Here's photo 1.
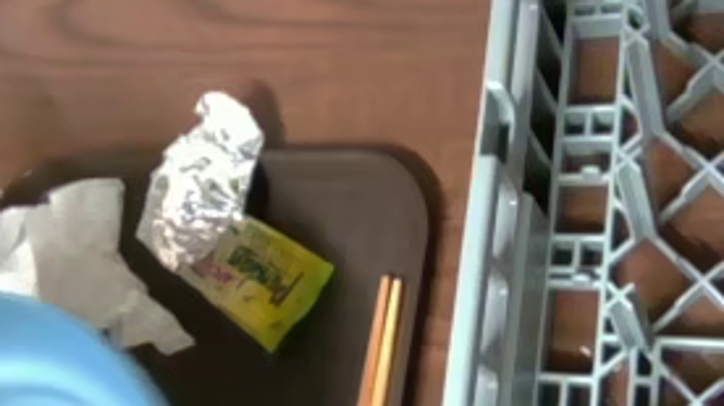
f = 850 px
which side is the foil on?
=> left
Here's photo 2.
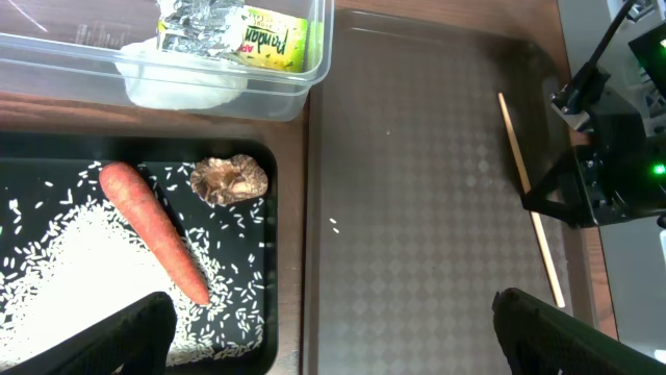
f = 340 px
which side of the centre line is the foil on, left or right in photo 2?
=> left
